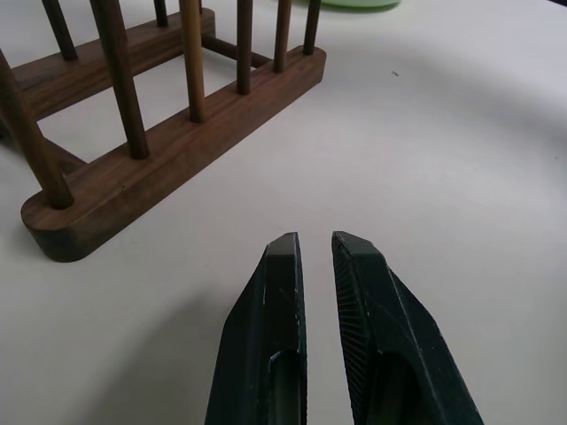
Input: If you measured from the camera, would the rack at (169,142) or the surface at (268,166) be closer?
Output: The rack at (169,142)
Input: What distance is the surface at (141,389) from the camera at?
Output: 11.2 centimetres
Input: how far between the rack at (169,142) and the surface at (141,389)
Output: 10.5 centimetres
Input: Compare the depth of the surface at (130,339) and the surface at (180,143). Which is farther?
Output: The surface at (180,143)
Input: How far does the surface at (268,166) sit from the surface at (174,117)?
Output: 5.5 centimetres
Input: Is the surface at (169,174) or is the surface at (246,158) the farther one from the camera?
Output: The surface at (246,158)
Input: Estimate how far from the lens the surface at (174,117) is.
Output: 17.8 centimetres
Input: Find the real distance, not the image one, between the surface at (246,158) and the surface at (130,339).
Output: 11.0 centimetres
